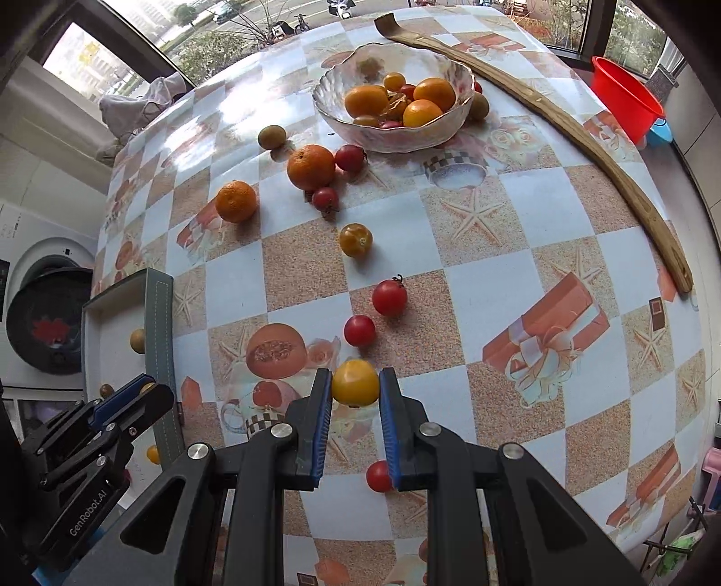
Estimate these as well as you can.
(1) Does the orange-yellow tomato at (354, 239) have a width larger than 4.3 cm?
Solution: no
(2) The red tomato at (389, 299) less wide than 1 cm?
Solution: no
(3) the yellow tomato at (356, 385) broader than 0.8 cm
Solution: yes
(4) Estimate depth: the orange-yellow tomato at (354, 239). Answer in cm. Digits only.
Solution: 17.4
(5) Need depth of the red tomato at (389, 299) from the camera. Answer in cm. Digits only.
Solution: 16.5
